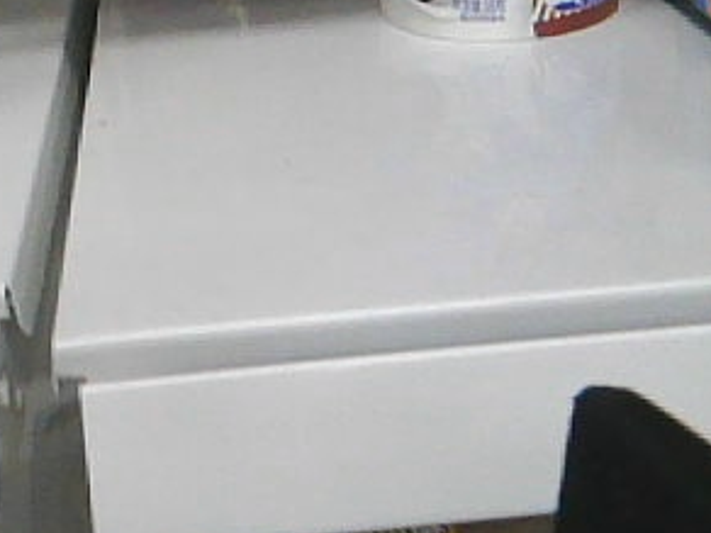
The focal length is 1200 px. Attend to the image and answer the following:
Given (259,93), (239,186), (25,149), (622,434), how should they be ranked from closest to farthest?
(622,434)
(239,186)
(25,149)
(259,93)

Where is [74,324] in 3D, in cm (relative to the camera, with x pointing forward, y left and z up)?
(20.6, 4.9, -1.0)

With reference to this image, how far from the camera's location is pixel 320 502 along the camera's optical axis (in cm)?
20.4

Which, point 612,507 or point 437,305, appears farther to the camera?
point 437,305

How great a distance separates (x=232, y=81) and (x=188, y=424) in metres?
0.134

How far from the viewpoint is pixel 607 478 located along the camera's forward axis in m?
0.116

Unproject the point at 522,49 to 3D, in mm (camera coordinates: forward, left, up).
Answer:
(318, -43, 57)

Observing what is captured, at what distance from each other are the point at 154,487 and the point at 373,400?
0.039 meters

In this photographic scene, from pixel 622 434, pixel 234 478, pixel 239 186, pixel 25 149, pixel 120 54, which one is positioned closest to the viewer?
pixel 622 434

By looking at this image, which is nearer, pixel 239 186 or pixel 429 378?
pixel 429 378

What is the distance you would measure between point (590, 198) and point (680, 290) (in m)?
0.037

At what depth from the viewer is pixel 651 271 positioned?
0.217 m

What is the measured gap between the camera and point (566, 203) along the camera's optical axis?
0.241 meters

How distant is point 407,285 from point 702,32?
148 mm

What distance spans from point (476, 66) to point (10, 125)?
0.119m

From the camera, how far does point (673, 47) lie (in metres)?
0.314

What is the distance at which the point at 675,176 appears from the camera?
250 mm

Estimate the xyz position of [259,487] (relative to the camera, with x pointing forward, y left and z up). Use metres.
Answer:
(0.202, 0.016, -0.037)

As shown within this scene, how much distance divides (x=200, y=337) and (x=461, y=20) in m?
0.153

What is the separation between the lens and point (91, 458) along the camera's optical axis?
196 millimetres

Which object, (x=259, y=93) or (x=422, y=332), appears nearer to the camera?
(x=422, y=332)

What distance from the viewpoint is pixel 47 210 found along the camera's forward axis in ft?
0.860

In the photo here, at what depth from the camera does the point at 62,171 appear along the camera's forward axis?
0.930 ft
